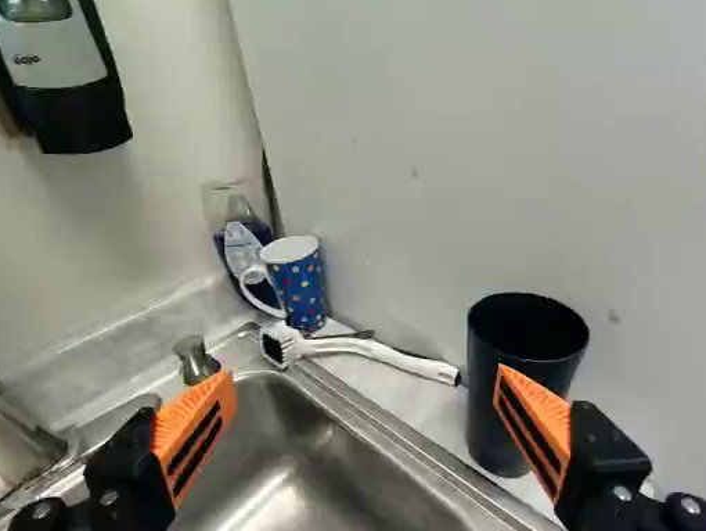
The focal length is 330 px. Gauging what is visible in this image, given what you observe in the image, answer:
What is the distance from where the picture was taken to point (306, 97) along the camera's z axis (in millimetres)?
422

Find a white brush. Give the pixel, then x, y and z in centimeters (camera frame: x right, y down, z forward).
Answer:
(384,357), at (4.4, 12.9, 45.4)

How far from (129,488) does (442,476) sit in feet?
0.998

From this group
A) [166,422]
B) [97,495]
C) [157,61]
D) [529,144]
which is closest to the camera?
[97,495]

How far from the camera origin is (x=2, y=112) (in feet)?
1.219

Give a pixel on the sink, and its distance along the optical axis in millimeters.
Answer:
(309, 523), 461 millimeters

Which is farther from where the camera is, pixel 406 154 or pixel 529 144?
pixel 406 154

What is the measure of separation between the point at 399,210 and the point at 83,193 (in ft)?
1.311

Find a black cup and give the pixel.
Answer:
(497, 429)

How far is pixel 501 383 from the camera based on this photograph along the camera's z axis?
0.535ft

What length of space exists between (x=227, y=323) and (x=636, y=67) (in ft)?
1.943

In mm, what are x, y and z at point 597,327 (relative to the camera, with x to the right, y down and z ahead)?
(210, 54, 272)

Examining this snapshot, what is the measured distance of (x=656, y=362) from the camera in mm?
248

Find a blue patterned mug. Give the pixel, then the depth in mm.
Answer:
(303, 294), 501 mm

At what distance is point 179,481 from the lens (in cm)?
12.3

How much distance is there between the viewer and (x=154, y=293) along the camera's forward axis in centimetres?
52.1

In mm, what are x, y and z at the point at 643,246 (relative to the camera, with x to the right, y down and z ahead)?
(208, -14, 231)

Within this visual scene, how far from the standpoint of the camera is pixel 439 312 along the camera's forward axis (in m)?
0.398

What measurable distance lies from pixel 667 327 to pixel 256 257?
494 millimetres

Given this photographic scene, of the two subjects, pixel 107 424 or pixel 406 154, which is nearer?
pixel 406 154

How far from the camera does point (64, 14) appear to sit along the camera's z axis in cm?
32.3
